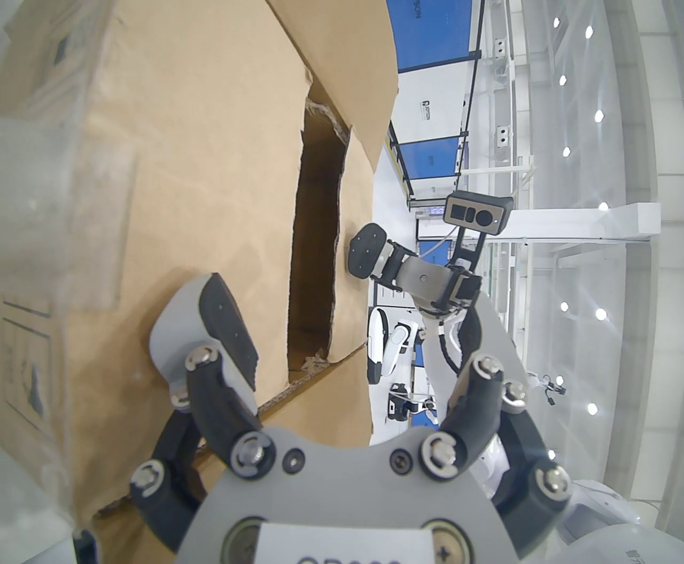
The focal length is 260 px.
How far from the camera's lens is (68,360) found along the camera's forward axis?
2.56 inches

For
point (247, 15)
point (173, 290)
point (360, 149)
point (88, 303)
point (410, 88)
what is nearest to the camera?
point (88, 303)

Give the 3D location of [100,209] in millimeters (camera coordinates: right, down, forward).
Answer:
(-72, -21, 70)

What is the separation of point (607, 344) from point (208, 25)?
20.764 ft

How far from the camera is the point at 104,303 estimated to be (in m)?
0.073

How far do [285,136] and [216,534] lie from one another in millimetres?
179

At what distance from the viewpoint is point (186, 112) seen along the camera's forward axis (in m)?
0.094

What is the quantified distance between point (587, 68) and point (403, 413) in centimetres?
667.5

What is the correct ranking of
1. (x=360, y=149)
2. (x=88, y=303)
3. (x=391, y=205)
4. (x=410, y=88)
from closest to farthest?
(x=88, y=303), (x=360, y=149), (x=410, y=88), (x=391, y=205)

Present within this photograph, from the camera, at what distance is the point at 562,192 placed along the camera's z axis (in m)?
4.656

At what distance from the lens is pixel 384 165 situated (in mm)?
3638

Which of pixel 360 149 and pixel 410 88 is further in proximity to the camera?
pixel 410 88

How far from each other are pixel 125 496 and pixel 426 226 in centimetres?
623.4

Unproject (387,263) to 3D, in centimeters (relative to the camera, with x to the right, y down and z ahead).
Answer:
(4.3, -2.0, 27.9)

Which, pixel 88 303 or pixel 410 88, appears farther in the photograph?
pixel 410 88

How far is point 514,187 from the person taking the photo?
5.224 metres

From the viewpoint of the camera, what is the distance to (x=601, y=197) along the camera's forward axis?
12.866ft

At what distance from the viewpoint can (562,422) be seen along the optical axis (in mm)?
4856

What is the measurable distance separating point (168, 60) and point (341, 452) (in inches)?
5.40

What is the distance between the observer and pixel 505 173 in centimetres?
515.8

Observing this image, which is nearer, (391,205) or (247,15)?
(247,15)

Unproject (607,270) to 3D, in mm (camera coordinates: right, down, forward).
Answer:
(4588, -204, 4248)

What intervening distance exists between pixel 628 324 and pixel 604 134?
311.9 centimetres
